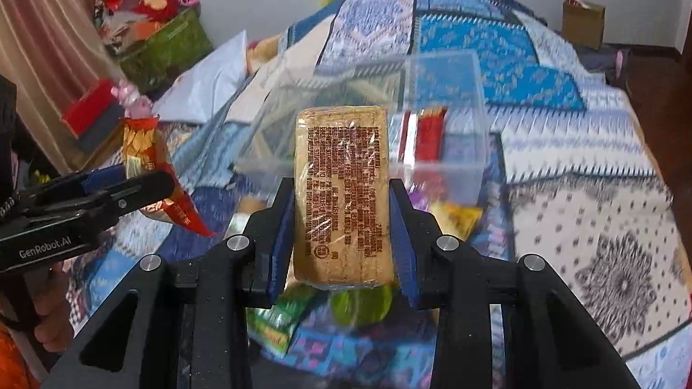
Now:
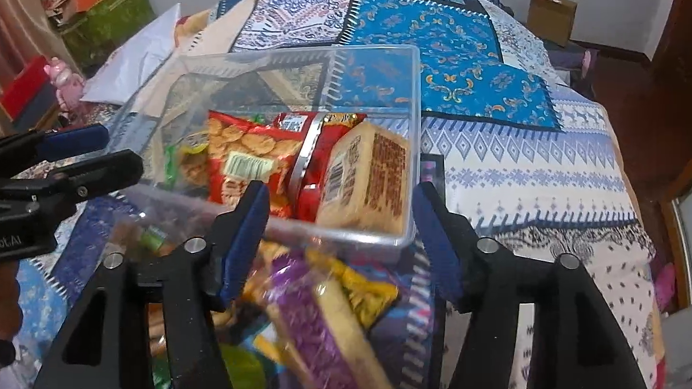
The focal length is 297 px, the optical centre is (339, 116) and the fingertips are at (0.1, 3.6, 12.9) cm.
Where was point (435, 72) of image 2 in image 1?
[488, 74]
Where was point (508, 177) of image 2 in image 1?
[548, 143]
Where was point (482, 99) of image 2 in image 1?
[525, 90]
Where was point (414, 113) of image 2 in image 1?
[477, 102]
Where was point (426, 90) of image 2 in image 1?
[483, 87]
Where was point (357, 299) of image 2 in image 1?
[456, 220]
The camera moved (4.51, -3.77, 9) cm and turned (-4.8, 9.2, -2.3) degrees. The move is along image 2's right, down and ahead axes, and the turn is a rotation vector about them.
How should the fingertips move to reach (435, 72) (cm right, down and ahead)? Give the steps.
Match in image 1: (488, 74)
Lens distortion: too large to triangulate
Depth ≈ 31.2 cm
Right of the camera ≈ 10.6 cm
Down from the camera ≈ -4.9 cm
From the fingertips = (right, down, depth) - fingertips = (10.6, -4.9, 31.2) - (0.1, 3.6, 12.9) = (10.5, -8.5, 18.3) cm
Between the fingers? no
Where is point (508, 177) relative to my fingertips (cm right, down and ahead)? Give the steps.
Match in image 1: (548, 143)
Lens distortion: large, but it has little effect on this depth
Without the rotation = (548, 143) rotated by (4.8, -9.2, 2.3) degrees = (482, 123)
Disparity in y = 123 - 177 = -54 px
Pixels from centre = 123 - 116 = 7 px
Depth = (focal length * move down - pixels from centre * move ahead) / disparity = (297 * (-3.77) - 7 * 9) / (-54) = (-1119.69 - 63) / (-54) = -1182.69 / (-54) = 21.9 cm
Right of the camera ≈ 14.5 cm
Down from the camera ≈ 5.2 cm
From the fingertips = (right, down, depth) - fingertips = (14.5, 5.2, 21.9) - (0.1, 3.6, 12.9) = (14.4, 1.6, 9.0) cm
Between the fingers? no
